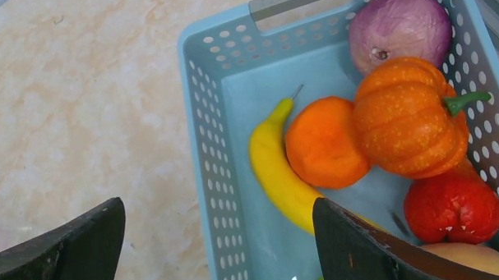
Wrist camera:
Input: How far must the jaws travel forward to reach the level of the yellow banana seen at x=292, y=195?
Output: Roughly 3.2 in.
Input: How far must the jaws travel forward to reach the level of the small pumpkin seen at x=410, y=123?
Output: Roughly 2.8 in.
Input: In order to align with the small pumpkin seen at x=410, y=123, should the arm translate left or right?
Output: Right.
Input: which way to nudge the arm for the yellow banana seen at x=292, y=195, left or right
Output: Right.
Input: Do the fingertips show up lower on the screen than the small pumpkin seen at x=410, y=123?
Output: Yes.
